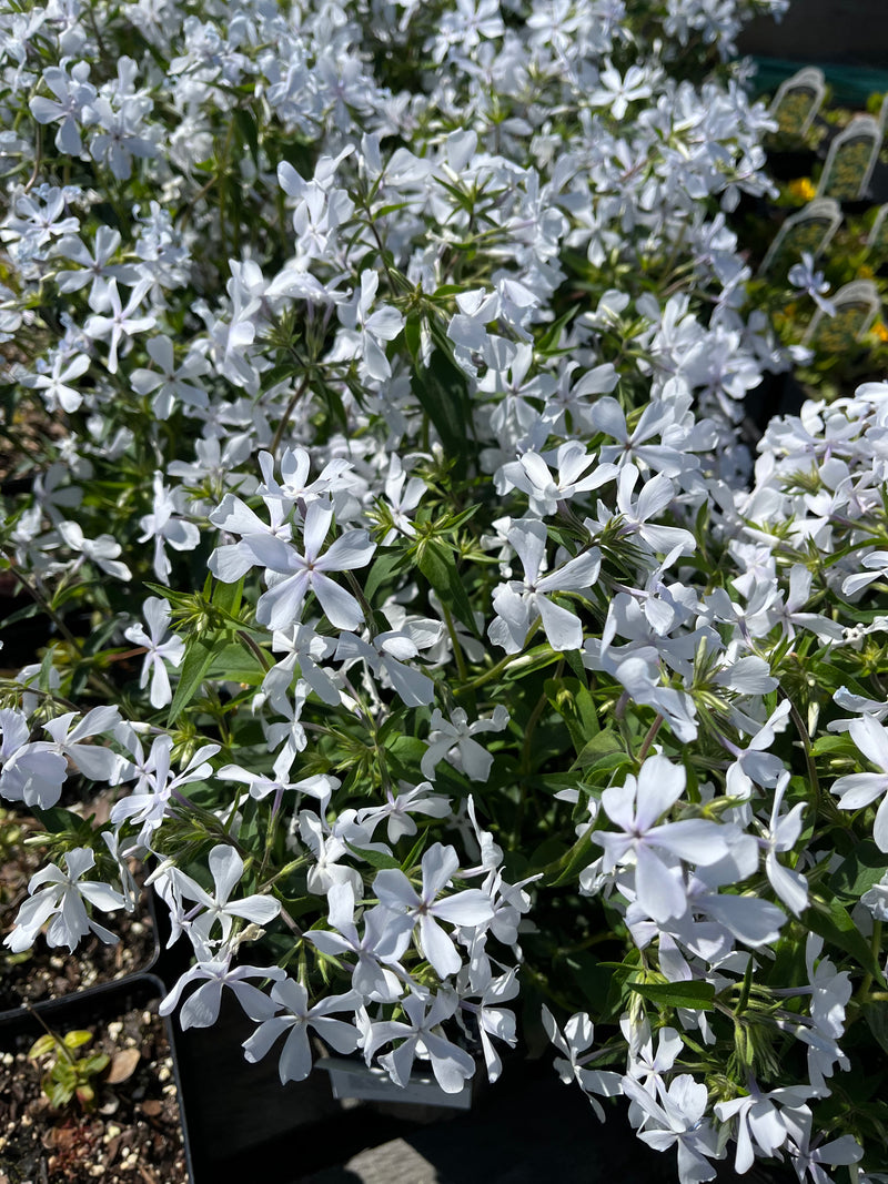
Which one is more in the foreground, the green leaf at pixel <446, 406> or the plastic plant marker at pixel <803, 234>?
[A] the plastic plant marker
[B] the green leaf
B
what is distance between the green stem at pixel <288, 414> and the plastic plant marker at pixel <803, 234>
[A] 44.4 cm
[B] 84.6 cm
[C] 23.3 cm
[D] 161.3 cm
A
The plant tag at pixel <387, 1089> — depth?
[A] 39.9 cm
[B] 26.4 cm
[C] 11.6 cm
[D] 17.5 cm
A
